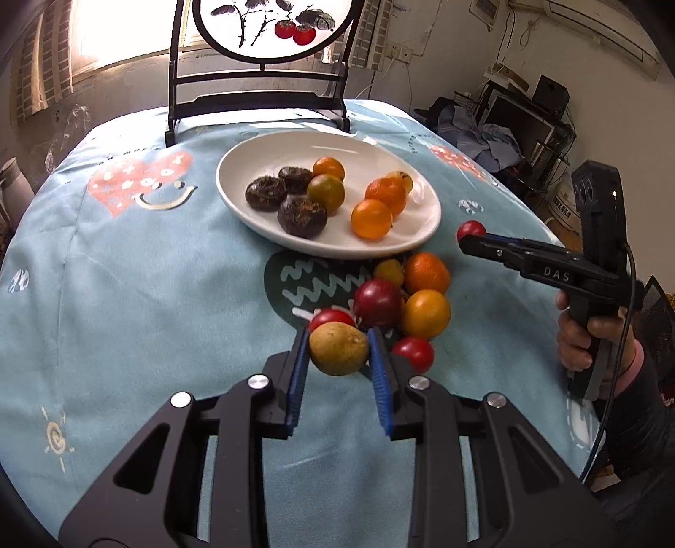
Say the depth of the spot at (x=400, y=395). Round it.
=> 7 centimetres
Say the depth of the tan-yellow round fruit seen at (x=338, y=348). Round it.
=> 11 centimetres
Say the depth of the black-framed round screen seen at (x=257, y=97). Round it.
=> 41 centimetres
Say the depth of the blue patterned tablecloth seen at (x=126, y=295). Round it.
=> 15 centimetres
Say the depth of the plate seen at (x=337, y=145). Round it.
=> 36 centimetres
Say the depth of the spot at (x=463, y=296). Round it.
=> 24 centimetres
